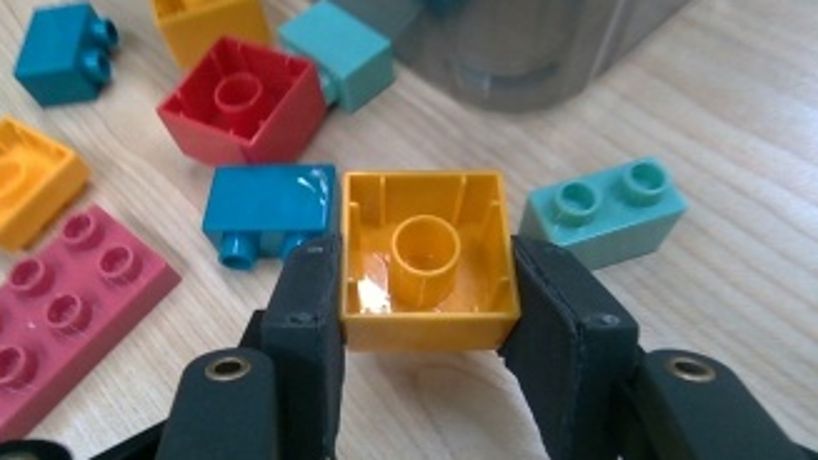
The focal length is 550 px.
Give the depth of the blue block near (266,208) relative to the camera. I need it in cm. 13.2 cm
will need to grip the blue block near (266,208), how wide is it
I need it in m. 0.031 m
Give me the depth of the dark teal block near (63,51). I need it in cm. 16.9 cm
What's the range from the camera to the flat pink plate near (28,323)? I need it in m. 0.130 m
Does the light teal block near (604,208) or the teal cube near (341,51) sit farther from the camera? The teal cube
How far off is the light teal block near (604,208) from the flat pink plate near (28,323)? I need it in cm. 13.7 cm
